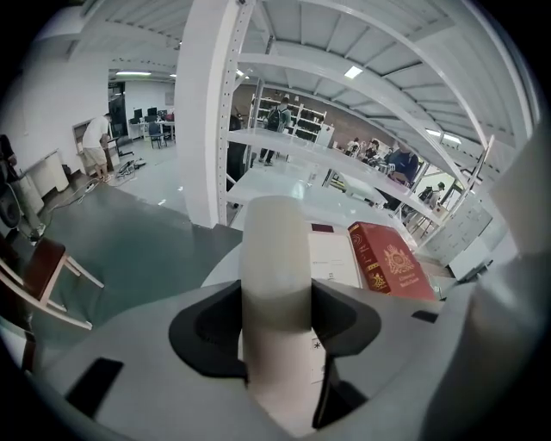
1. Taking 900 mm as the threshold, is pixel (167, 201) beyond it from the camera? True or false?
True
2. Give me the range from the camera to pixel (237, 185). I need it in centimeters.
101.0 cm
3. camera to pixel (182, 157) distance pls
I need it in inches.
25.3 in
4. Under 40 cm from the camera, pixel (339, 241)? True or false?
True
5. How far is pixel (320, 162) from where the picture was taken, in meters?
0.668 m
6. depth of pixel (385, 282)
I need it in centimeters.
16.9 cm
